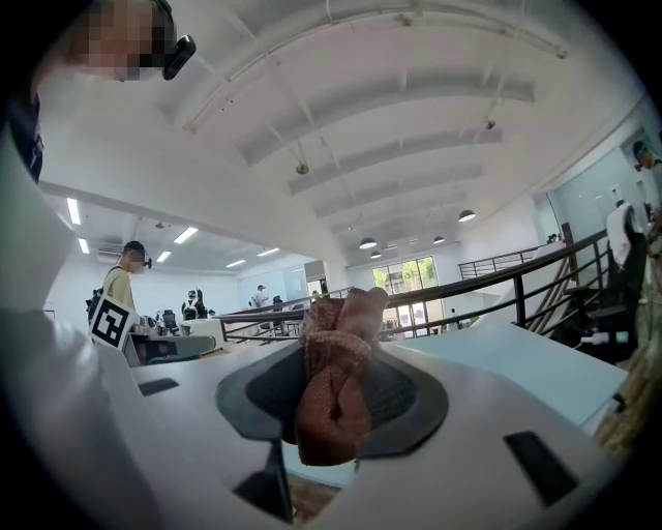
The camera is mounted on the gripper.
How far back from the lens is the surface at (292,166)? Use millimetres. 2900 mm from the camera.
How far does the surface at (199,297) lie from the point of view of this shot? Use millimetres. 3465 mm, roughly.
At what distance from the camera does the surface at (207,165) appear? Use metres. About 1.669 m.
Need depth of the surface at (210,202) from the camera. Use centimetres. The camera is 173.1 cm from the surface at (210,202).
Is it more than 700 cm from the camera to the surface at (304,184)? no
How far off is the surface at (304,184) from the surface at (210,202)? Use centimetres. They're about 227.0 cm apart.
